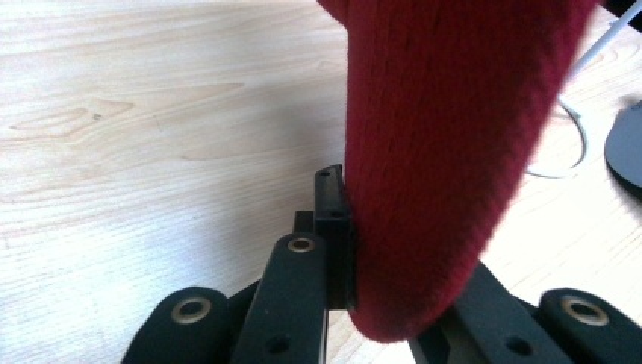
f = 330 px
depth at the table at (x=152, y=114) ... 203 mm
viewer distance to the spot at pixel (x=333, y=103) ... 243 mm
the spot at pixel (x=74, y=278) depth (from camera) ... 144 mm
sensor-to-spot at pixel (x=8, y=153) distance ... 169 mm
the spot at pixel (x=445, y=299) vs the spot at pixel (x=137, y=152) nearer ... the spot at pixel (x=445, y=299)
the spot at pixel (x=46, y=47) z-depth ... 215 mm
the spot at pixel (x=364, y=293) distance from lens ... 83 mm
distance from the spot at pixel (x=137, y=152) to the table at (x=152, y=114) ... 30 mm
